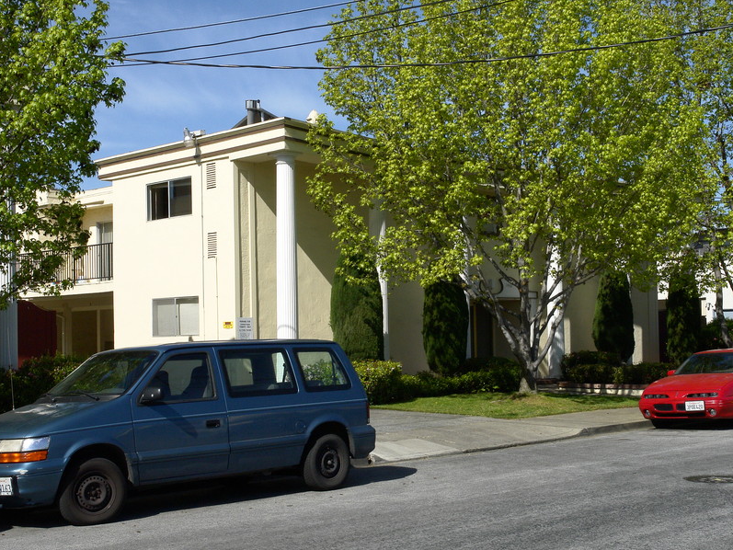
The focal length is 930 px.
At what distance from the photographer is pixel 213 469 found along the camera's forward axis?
9666 mm

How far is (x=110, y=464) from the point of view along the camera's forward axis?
8.98 m

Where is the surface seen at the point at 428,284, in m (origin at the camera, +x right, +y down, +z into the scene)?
(1.32, 0.21, 19.87)

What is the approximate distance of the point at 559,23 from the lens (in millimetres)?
19444

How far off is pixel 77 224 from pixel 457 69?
980 centimetres

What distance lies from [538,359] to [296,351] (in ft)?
40.1

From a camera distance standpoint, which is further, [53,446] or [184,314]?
[184,314]

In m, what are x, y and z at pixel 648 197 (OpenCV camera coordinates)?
(5.80, -1.60, 19.05)

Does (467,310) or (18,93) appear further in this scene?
(467,310)

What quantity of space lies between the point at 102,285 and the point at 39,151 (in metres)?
14.9

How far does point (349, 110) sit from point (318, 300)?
16.9ft

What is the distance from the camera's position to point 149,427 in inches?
363

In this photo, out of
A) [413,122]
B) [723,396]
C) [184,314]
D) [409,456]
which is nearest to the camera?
[409,456]

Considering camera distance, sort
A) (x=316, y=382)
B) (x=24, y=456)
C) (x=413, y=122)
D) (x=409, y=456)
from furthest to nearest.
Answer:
(x=413, y=122) → (x=409, y=456) → (x=316, y=382) → (x=24, y=456)

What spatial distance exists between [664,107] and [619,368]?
9229mm

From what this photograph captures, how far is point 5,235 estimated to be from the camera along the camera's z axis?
12612 mm

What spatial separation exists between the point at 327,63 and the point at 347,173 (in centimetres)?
291

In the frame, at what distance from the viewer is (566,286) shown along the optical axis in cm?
2199

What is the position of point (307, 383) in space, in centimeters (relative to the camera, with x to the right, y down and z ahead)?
(-68, 125, 1070)

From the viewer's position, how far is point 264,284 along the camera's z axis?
903 inches

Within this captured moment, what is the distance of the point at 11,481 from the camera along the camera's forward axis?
848 centimetres

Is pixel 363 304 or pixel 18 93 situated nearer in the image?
pixel 18 93

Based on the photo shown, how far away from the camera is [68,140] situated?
12.7m
